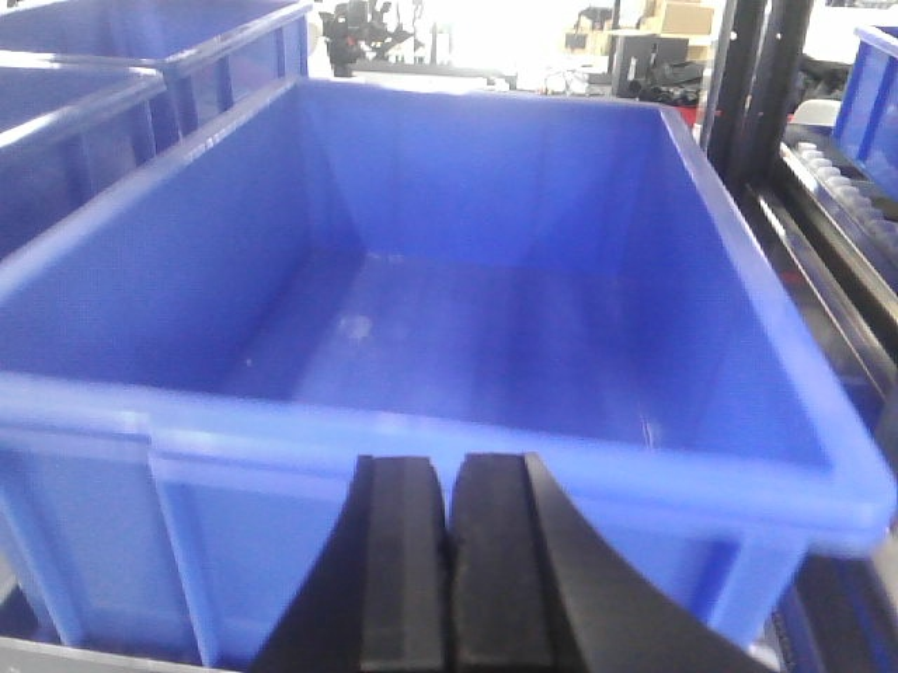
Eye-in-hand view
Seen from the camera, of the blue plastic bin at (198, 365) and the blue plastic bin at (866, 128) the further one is the blue plastic bin at (866, 128).
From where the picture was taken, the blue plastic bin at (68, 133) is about 20.5 inches away.
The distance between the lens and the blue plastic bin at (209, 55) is 29.1 inches.
